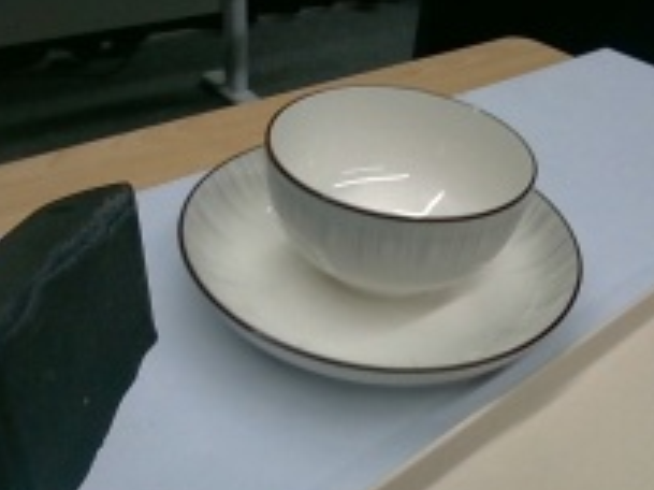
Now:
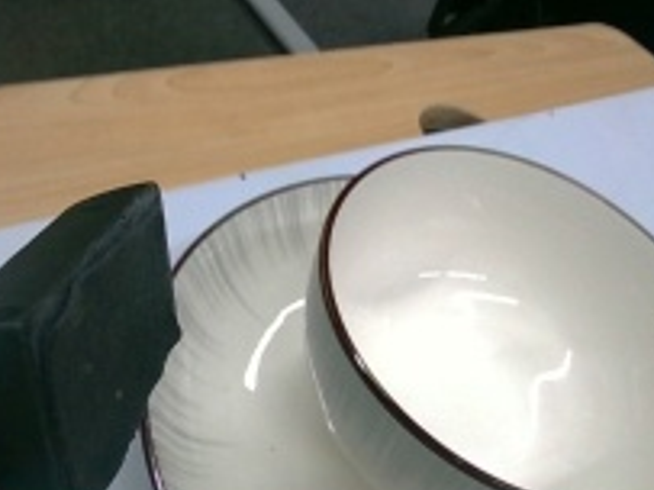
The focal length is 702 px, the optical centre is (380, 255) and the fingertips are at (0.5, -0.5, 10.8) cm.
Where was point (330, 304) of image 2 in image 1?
[283, 171]
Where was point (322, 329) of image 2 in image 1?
[281, 186]
